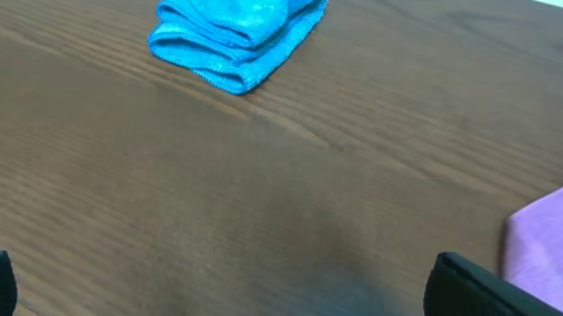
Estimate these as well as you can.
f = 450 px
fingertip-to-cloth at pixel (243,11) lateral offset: Right: 2 cm
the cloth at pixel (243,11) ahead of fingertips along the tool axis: 30 cm
